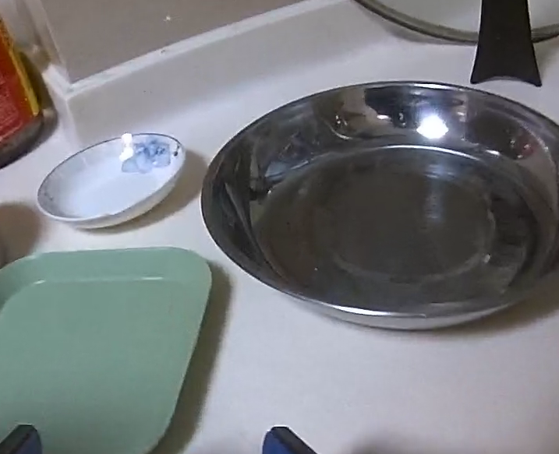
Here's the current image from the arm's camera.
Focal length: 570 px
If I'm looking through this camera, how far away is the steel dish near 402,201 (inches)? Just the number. 12.6
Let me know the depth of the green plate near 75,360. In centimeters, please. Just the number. 26.6
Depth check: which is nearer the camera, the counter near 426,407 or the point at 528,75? counter near 426,407
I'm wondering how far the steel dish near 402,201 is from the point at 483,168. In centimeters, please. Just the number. 5.3
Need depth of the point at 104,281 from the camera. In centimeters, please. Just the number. 31.5
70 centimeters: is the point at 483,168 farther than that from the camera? No.
